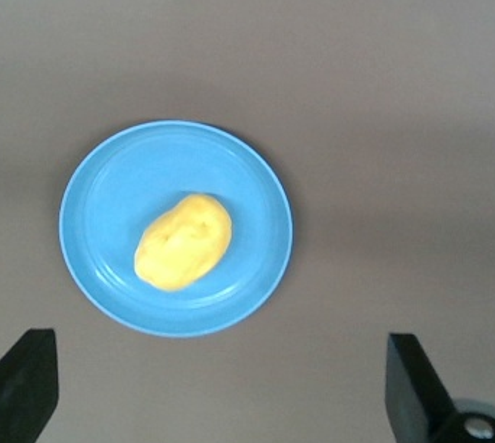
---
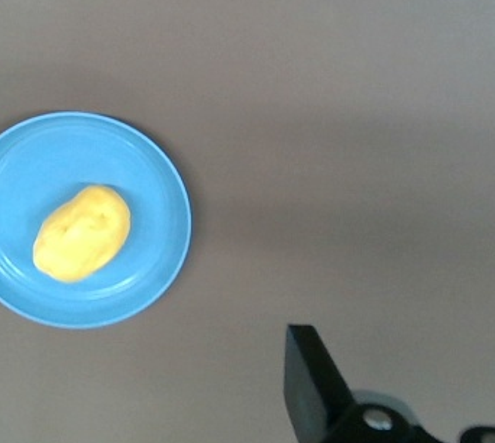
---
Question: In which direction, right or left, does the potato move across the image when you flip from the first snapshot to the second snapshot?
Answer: left

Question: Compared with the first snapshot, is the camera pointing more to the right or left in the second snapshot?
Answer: right

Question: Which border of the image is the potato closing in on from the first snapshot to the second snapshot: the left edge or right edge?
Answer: left edge

